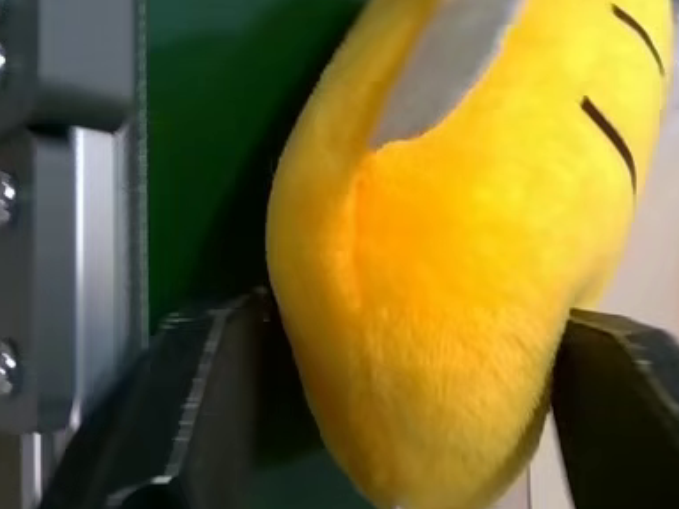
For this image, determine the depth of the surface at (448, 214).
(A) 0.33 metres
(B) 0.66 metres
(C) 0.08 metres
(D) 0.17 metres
C
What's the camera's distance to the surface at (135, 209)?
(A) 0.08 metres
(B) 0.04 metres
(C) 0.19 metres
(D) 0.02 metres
A
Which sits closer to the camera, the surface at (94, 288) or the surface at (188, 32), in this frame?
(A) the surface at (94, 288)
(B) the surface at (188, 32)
A
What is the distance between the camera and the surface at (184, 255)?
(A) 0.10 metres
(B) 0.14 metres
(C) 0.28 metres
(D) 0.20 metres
A
